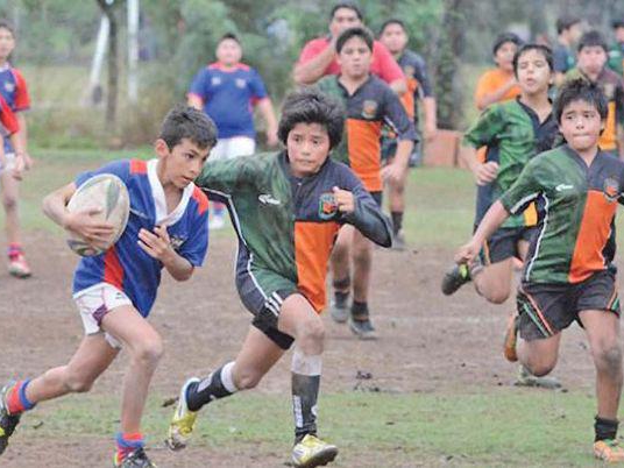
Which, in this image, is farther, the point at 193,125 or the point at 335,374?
the point at 335,374

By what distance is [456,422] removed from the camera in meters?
17.3

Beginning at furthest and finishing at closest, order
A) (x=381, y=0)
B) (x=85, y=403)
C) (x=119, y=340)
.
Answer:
(x=381, y=0), (x=85, y=403), (x=119, y=340)

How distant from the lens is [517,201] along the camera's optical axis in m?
16.0

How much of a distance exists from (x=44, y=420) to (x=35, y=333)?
18.6 feet

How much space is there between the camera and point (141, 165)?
47.8 ft

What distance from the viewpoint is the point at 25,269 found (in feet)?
93.5

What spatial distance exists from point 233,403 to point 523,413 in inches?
67.8

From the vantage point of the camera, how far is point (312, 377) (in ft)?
47.2

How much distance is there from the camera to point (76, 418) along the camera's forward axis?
17.5m

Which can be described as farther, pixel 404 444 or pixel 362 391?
pixel 362 391

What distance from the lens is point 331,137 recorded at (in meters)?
15.2

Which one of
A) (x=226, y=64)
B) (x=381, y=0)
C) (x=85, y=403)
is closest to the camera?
(x=85, y=403)

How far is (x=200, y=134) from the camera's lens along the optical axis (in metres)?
14.5

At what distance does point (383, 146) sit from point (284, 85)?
74.6ft

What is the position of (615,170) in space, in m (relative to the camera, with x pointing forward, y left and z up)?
(15.95, -1.45, 0.30)

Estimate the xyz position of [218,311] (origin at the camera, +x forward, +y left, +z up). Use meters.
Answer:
(25.31, 0.71, -0.59)

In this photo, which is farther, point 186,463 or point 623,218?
point 623,218

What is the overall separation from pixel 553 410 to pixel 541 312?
2003 mm

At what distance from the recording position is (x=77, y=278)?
577 inches

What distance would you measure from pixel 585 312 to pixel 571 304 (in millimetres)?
264

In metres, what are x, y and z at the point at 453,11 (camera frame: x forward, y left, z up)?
(51.97, -2.21, 3.49)

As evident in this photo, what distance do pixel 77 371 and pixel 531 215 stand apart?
20.0ft
